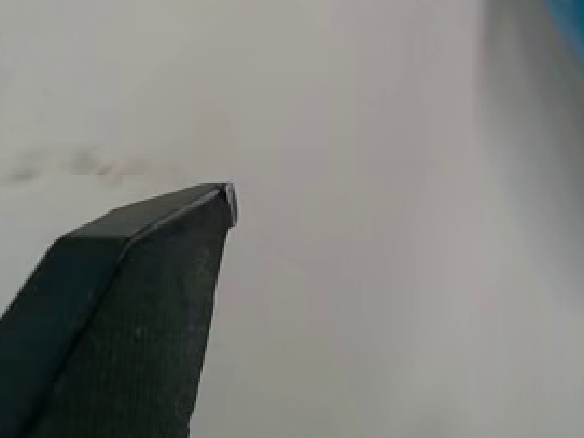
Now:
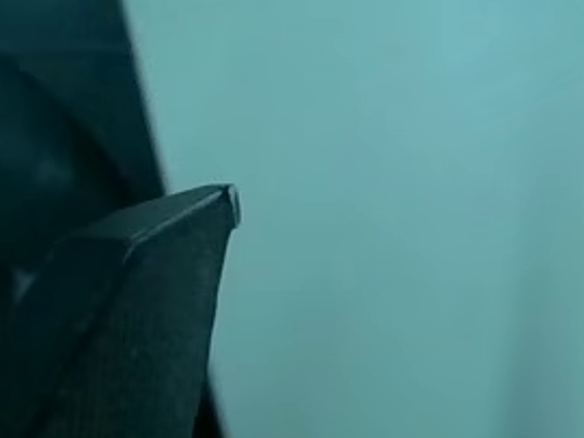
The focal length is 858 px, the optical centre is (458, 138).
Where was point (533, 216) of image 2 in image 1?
out of view
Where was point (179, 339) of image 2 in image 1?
on the gripper
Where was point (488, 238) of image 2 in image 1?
out of view
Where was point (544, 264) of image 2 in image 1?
out of view
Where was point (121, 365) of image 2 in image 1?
on the gripper
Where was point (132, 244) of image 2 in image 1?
on the gripper
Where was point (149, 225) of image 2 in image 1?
on the gripper
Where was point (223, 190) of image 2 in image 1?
on the gripper
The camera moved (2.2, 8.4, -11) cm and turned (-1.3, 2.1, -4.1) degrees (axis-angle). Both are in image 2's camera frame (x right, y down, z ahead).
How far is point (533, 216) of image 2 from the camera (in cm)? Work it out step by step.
Same point in image 1: out of view, so can't triangulate
Depth by eye: about 20.1 cm
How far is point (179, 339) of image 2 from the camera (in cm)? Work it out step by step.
Same point in image 1: it moves with the camera, so can't triangulate
Depth by eye: about 8.2 cm
